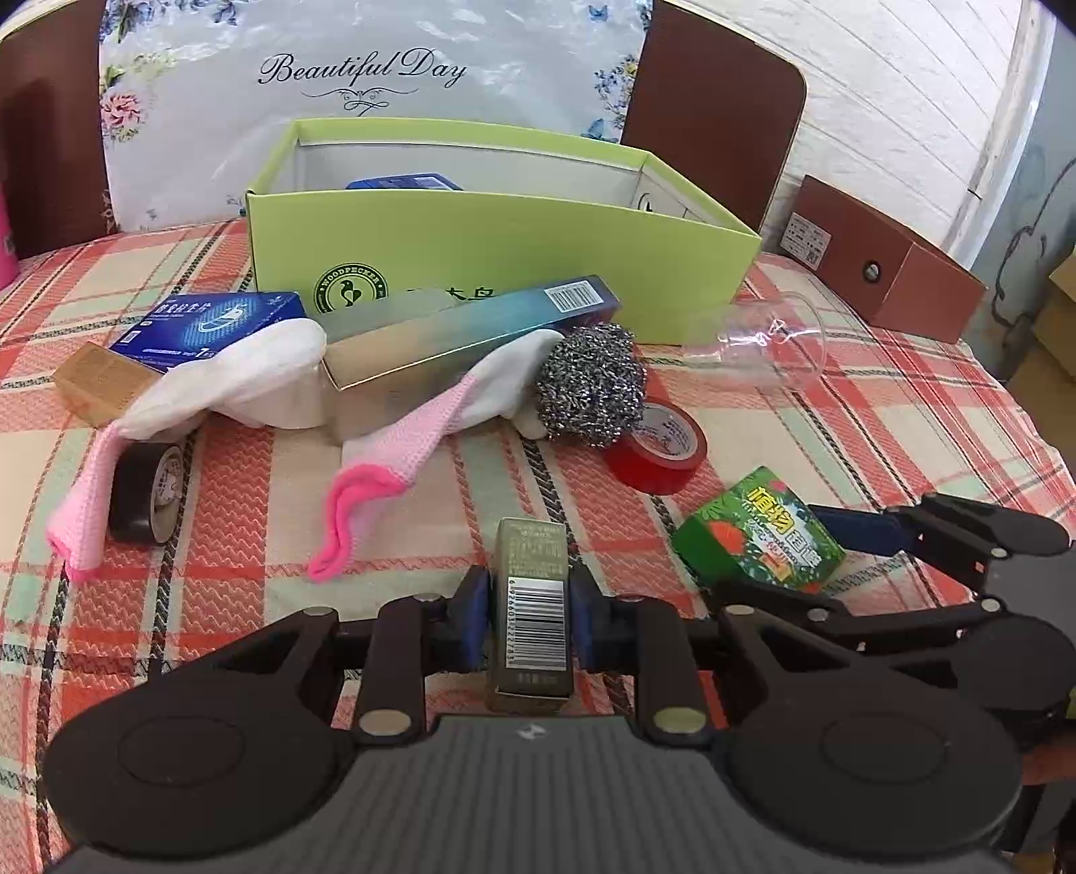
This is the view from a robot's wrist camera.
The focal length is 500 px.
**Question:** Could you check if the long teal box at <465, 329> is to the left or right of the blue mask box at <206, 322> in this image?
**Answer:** right

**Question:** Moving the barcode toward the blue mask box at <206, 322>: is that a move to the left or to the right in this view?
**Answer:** left

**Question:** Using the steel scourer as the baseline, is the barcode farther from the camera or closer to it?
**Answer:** closer

